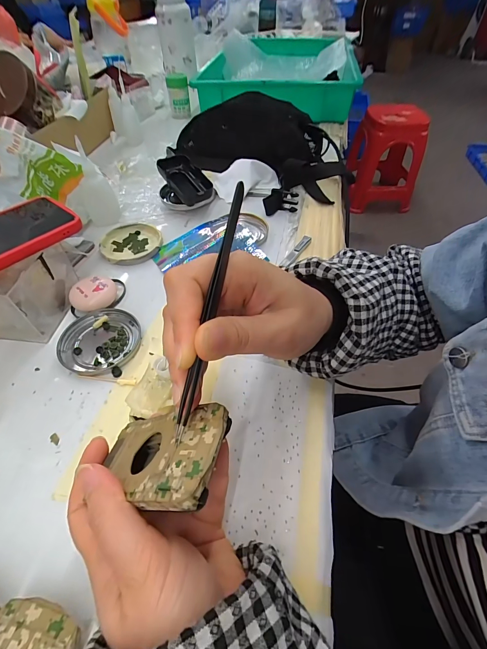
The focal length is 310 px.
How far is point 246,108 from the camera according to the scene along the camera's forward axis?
1.715 ft

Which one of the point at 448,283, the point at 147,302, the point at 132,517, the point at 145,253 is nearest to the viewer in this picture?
the point at 132,517

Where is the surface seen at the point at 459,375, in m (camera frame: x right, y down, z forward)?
(0.167, 0.039, 0.236)

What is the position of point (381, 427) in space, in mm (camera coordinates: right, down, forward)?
(192, 144, 425)

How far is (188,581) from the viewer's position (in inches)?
5.10

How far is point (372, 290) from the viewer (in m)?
0.24

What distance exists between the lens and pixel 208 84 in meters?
0.66

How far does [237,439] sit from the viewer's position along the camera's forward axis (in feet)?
0.83

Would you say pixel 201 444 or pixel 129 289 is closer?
pixel 201 444

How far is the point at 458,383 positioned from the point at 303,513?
6.03 inches

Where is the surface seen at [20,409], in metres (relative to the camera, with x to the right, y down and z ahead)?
(-0.199, 0.076, 0.272)

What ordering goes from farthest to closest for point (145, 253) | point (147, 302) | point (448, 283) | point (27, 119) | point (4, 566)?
1. point (27, 119)
2. point (145, 253)
3. point (147, 302)
4. point (448, 283)
5. point (4, 566)

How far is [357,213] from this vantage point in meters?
1.86

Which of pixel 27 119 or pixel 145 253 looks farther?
pixel 27 119

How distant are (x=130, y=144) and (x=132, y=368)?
564mm

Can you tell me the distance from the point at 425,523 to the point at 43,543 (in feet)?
0.89

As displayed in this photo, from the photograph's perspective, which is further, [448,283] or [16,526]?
[448,283]

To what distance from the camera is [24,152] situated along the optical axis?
1.147ft

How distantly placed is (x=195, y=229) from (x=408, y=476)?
38.0 centimetres

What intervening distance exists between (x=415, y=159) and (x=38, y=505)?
219.2 cm

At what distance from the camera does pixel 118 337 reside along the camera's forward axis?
31.8 centimetres

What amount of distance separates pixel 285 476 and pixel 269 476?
0.041 feet

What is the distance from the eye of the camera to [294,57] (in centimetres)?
98.3
